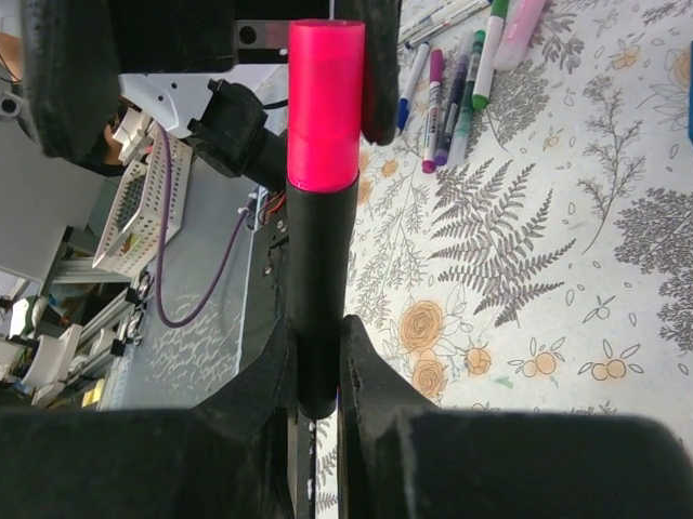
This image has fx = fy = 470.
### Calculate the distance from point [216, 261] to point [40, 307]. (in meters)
Estimated: 1.747 m.

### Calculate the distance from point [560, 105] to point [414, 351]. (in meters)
Estimated: 0.205 m.

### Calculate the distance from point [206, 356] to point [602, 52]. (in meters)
Estimated: 0.503 m.

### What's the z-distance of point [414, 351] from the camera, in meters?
0.345 m, roughly.

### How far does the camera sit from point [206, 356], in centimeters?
57.5 cm or so.

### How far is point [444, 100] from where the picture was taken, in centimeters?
About 43.8 cm.

